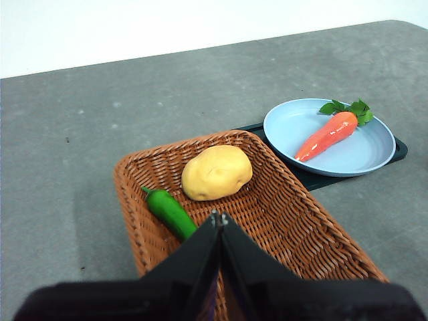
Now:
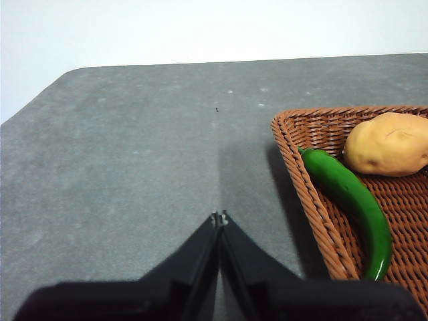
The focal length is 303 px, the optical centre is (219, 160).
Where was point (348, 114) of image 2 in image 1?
[182, 148]
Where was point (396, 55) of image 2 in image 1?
[237, 45]
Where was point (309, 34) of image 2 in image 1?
[155, 31]
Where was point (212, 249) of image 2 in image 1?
on the gripper
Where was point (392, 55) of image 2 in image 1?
[235, 45]
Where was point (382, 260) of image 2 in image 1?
hidden
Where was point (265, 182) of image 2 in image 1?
[121, 224]
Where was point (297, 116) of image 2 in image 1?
[138, 159]
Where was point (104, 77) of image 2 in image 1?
out of view
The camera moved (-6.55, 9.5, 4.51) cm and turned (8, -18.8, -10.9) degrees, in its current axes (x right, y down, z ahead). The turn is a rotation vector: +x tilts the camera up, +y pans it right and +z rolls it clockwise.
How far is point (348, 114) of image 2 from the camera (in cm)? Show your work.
Match in image 1: (182, 148)
Lens distortion: small
With the camera's turn undone = (182, 148) rotated by (-8, 18.8, 10.9) degrees = (281, 193)
Disparity in y = 193 - 114 = 79 px
Pixels from centre = 193 - 160 = 33 px
Depth = (focal length * move down - pixels from centre * move ahead) / disparity = (303 * 9.5 - 33 * 4.51) / 79 = (2878.5 - 148.83) / 79 = 2729.67 / 79 = 34.6 cm
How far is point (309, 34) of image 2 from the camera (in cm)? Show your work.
Match in image 1: (155, 31)
Lens distortion: small
With the camera's turn undone = (155, 31) rotated by (-8, 18.8, 10.9) degrees = (276, 79)
Disparity in y = 79 - 34 = 45 px
Pixels from centre = 79 - 160 = -81 px
Depth = (focal length * move down - pixels from centre * move ahead) / disparity = (303 * 9.5 - (-81) * 4.51) / 45 = (2878.5 - (-365.31)) / 45 = 3243.81 / 45 = 72.1 cm
